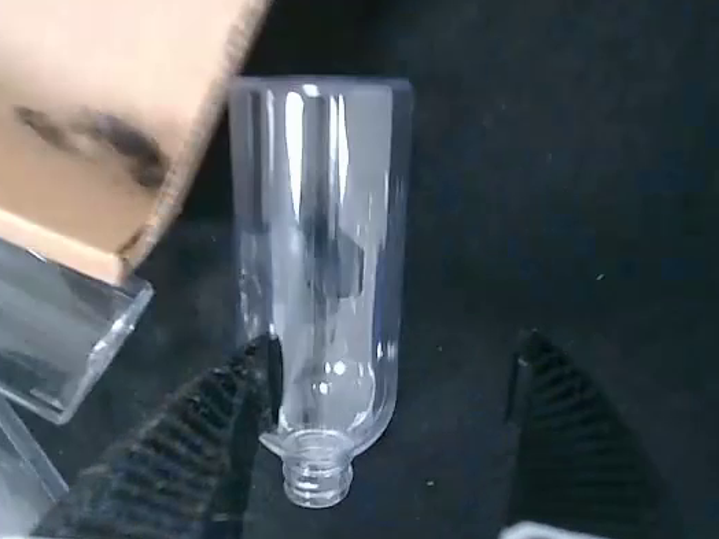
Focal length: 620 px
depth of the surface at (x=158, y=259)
17.0 centimeters
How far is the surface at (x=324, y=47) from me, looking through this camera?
15.7 centimeters
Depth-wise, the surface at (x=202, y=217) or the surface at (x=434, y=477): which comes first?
the surface at (x=202, y=217)
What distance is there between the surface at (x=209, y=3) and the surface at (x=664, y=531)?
14.1 centimeters
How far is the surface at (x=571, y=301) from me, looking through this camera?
18.4 centimeters
